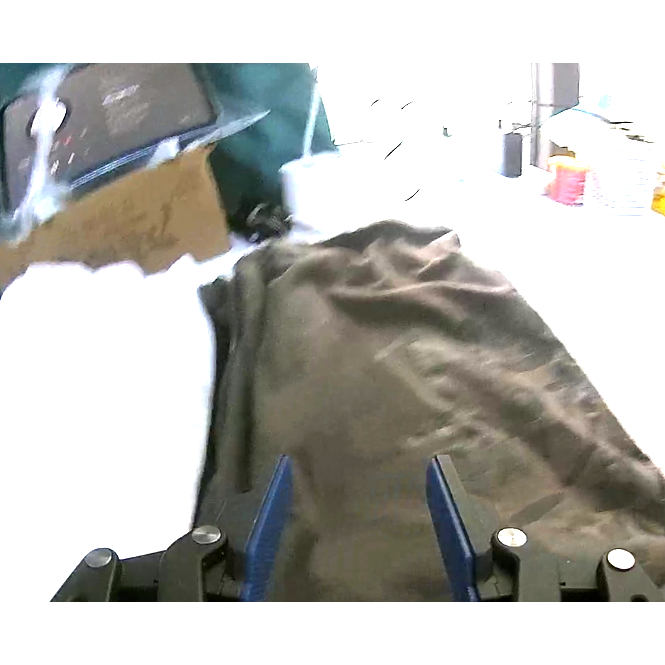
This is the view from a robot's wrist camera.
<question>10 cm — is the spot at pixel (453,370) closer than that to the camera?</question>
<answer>no</answer>
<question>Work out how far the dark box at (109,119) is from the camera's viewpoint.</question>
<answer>It's roughly 28.5 cm from the lens.</answer>
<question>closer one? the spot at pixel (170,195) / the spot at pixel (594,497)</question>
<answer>It looks like the spot at pixel (594,497) is nearer.</answer>
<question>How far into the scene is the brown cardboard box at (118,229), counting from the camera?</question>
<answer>Its depth is about 32.1 cm.</answer>
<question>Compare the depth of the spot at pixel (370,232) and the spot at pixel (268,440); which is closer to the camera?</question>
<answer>The spot at pixel (268,440), I think.</answer>
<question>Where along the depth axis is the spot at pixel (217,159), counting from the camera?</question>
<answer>The depth is 41.9 cm.</answer>
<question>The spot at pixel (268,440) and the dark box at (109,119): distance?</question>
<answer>Approximately 35.2 cm.</answer>
